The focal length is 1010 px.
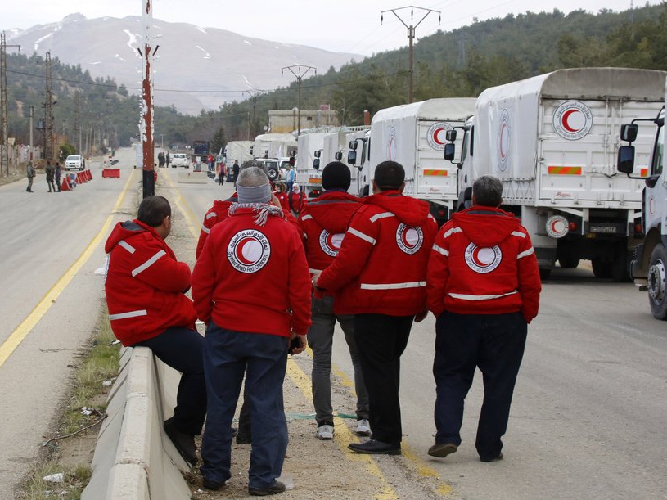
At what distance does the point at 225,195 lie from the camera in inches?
1931

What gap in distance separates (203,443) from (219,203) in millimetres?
2536

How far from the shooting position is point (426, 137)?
26.2 metres

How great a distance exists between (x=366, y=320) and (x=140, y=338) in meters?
1.52

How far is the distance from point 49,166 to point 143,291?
161 ft

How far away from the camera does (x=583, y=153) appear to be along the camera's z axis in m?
18.1

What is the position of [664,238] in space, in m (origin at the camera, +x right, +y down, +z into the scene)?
(4.56, -0.16, 13.89)

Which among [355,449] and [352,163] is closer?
[355,449]

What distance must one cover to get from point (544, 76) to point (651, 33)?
48.1 metres

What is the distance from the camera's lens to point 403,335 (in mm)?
6930

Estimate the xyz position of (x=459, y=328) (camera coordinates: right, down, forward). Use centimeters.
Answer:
(85, 53, 676)

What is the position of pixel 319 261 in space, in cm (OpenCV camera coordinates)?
(-10, 8, 720)

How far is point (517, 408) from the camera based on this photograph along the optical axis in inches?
335

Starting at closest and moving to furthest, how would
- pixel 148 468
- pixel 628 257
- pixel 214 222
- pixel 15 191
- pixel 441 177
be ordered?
pixel 148 468 → pixel 214 222 → pixel 628 257 → pixel 441 177 → pixel 15 191

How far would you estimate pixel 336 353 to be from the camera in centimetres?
1120

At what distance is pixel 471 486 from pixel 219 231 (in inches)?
87.2

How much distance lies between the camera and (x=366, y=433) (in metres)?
7.31

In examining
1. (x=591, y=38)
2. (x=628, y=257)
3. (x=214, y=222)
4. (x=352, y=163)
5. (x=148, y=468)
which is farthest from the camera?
(x=591, y=38)

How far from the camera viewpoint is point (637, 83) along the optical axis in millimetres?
18251

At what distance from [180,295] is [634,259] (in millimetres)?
9907

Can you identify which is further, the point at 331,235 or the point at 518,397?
the point at 518,397

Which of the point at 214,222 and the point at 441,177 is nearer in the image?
the point at 214,222

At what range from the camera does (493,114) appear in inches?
809
